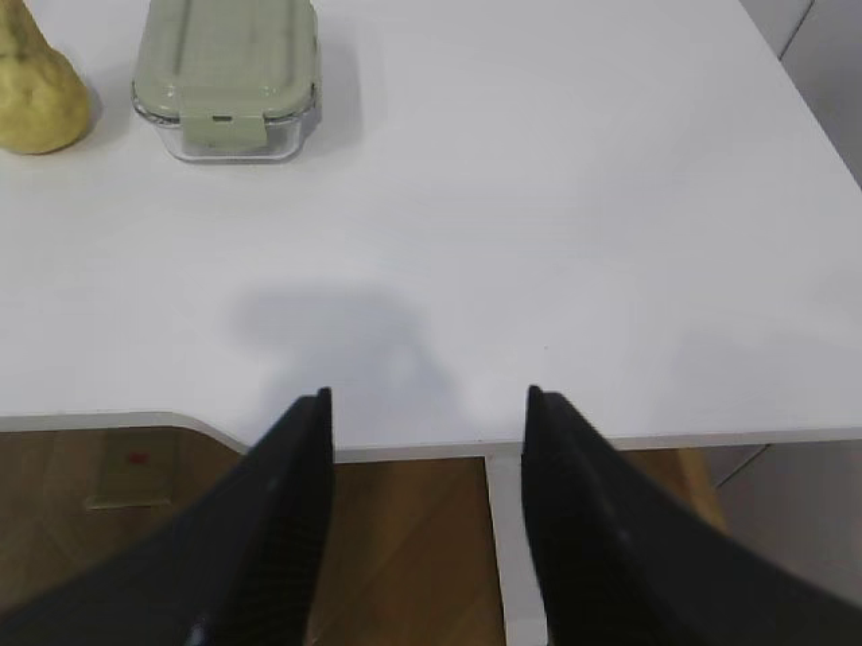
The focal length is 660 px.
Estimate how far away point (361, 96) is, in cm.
48.1
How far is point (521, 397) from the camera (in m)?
0.347
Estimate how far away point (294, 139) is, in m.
0.412
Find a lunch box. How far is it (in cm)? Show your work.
Location: (226, 74)
Endpoints: (132, 82), (319, 82)
Apparent size = 319 - 132 = 187 px
Actual size ~ 10.5 cm
Distance = focal length * actual size / apparent size = 660 * 10.5 / 187 = 37.1 cm
